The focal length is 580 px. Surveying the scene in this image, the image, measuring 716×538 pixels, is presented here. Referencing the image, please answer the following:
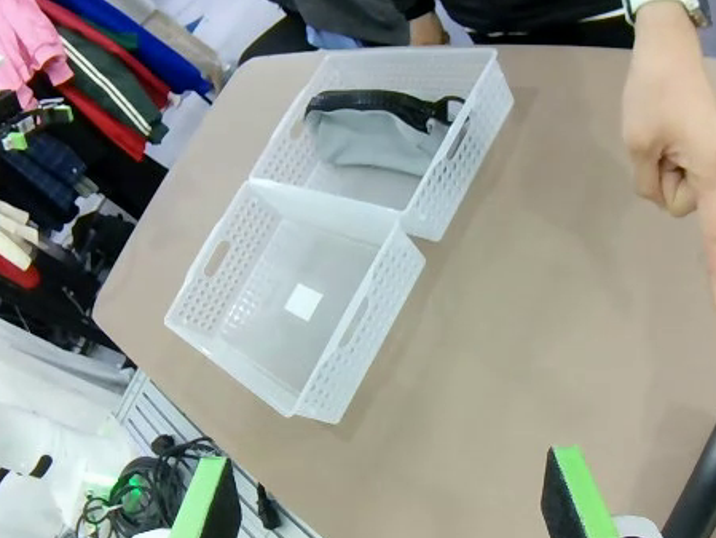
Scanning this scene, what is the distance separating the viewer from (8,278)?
1887 millimetres

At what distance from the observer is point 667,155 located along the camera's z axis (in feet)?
1.060

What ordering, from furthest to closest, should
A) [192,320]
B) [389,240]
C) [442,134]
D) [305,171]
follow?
[305,171] → [192,320] → [442,134] → [389,240]

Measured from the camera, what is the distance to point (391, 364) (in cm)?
56.1

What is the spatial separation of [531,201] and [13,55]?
170.2 cm

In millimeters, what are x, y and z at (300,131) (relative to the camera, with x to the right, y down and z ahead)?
(-78, -186, 769)

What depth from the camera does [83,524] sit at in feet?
2.879

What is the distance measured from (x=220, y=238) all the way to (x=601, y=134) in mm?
471

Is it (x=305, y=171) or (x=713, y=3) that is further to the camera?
(x=713, y=3)

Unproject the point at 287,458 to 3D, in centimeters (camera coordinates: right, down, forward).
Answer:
(-7.5, 19.8, 58.4)

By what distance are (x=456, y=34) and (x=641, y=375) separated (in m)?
2.231

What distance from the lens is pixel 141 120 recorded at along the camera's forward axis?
187.0cm

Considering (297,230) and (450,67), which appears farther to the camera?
(297,230)

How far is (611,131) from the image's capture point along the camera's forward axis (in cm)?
52.6

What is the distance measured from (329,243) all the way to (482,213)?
0.200m

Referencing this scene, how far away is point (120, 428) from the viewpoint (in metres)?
1.035

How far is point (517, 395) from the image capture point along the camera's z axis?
46.6 centimetres

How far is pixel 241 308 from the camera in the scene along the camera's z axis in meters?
0.743

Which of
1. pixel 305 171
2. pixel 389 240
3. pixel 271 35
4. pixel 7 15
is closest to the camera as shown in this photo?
pixel 389 240

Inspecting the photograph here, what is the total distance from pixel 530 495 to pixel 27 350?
2.169 m

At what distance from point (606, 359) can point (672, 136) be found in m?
0.198

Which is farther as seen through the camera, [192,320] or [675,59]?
[192,320]

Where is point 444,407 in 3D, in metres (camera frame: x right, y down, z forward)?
(0.076, 0.123, 0.503)
